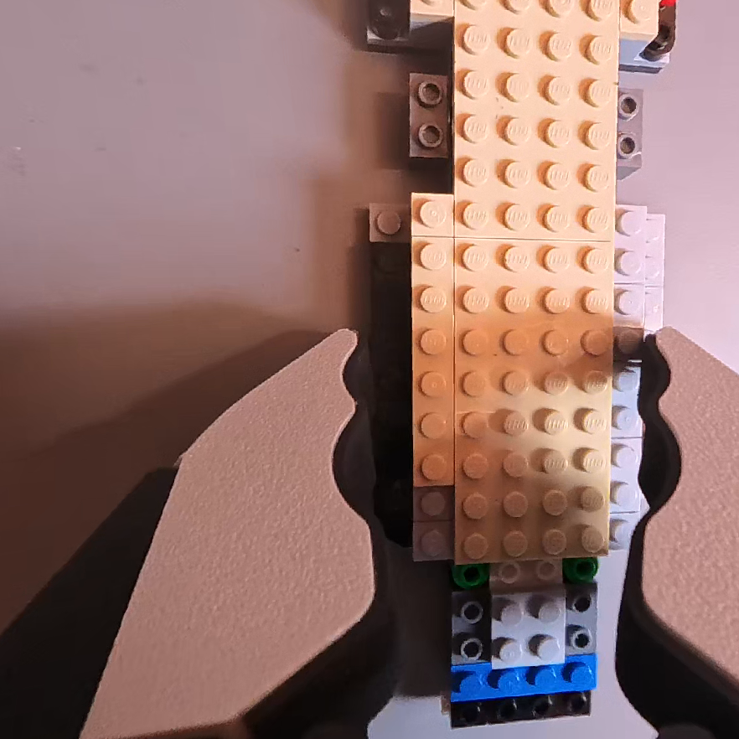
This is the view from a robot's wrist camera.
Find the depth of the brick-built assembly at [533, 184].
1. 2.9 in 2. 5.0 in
2.
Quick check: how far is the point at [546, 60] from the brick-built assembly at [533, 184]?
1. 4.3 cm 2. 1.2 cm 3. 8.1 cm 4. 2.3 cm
4.
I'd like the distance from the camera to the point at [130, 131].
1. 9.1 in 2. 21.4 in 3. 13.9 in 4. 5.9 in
4.
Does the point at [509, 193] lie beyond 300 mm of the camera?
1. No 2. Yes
1.
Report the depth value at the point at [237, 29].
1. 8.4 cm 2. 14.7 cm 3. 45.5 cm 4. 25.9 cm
2.
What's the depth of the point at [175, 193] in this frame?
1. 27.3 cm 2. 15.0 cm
2.
